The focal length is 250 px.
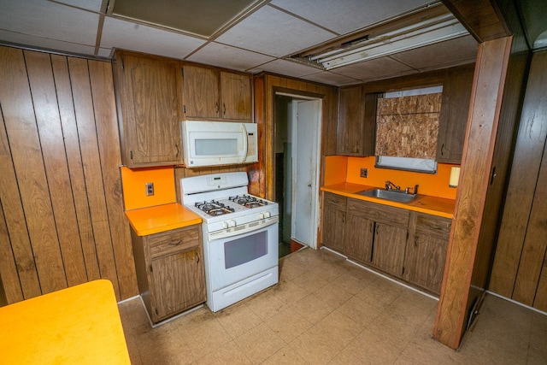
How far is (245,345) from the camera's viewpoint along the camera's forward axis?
6.26 feet

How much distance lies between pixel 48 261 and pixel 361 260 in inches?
122

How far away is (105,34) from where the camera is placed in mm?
1576

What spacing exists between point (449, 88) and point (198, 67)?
2.38 metres

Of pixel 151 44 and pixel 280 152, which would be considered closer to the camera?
pixel 151 44

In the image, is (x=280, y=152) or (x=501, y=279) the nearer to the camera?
(x=501, y=279)

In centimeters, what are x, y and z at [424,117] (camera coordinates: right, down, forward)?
(168, -72, 273)

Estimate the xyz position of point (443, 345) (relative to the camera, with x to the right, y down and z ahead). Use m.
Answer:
(1.30, 1.26, 1.89)

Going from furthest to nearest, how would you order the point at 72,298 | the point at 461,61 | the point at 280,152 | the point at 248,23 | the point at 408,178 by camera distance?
the point at 280,152 > the point at 408,178 > the point at 461,61 > the point at 248,23 > the point at 72,298

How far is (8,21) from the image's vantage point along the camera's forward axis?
4.51 ft

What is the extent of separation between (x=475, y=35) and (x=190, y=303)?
2817 mm

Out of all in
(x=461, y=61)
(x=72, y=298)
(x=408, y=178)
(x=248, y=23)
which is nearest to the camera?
(x=72, y=298)

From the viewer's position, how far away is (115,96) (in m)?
2.11

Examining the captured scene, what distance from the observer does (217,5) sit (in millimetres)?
1254

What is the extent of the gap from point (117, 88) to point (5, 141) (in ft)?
2.78

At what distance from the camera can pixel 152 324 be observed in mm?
2094

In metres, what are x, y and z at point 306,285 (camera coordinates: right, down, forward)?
(0.36, 1.12, 2.67)

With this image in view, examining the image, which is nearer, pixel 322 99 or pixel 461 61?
pixel 461 61

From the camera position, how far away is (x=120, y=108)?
2.05 meters

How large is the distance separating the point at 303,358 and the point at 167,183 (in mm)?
1954

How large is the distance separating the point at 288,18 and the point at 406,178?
2.46 metres

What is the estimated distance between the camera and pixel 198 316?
7.24ft

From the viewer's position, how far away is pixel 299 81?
2855 millimetres
